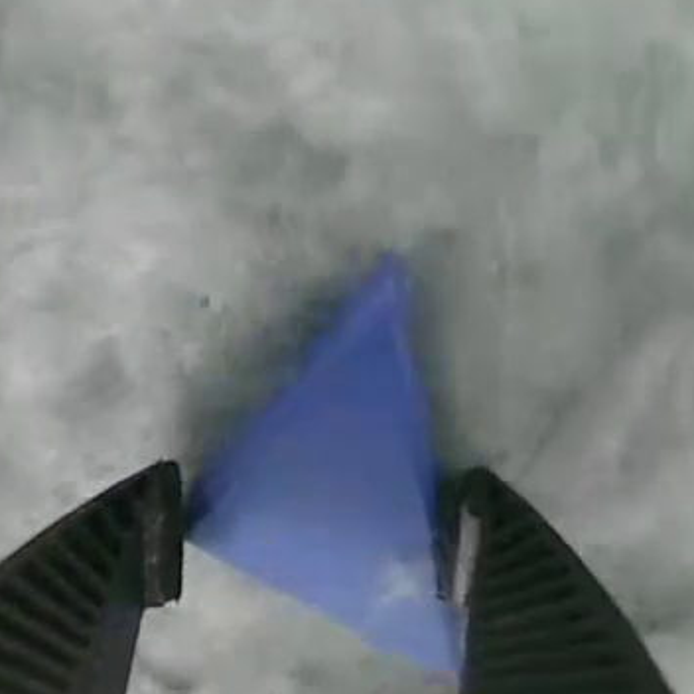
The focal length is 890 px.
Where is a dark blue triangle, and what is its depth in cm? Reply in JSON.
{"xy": [316, 501], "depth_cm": 11.3}
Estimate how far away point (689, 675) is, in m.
0.132
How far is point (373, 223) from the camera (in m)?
0.100
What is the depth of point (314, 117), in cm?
9.4
